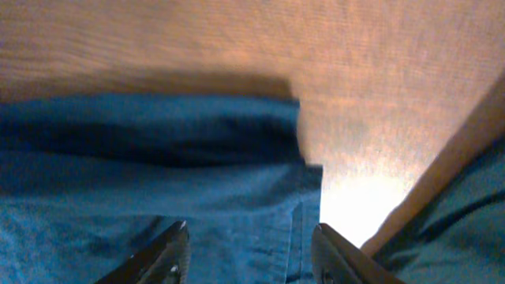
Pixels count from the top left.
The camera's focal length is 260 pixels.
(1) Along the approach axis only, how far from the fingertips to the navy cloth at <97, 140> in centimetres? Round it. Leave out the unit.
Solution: 11
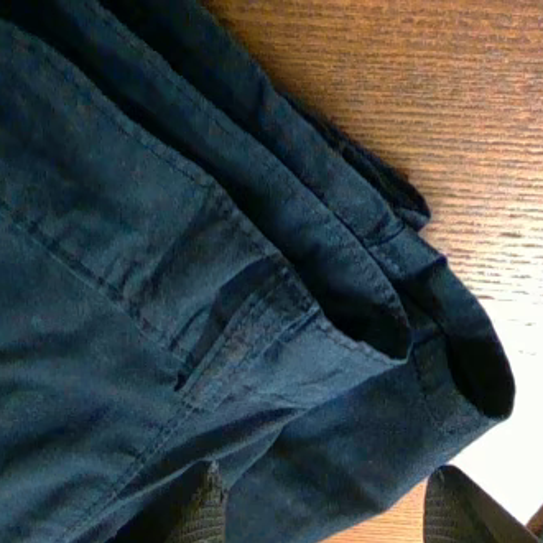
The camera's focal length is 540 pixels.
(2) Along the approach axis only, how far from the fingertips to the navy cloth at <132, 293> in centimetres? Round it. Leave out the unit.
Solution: 6
